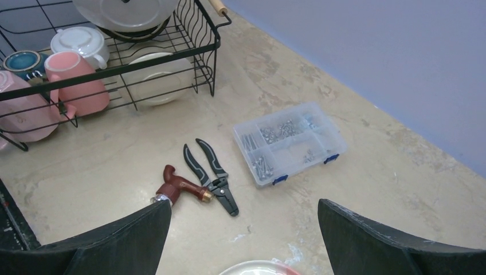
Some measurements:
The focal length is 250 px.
Which side edge, left or right, could the cream plate at x=163, y=85 reach only after the longer sideways trip?
Right
Nudging the cream plate at x=163, y=85 so it sits further from the image's vertical centre line means moving it which way, right or left?
Left
